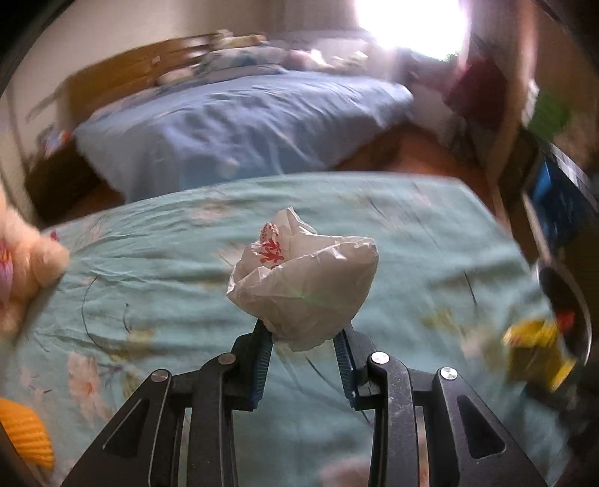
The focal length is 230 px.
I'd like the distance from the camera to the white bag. 7.6 cm.
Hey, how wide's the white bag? 5.2 cm.
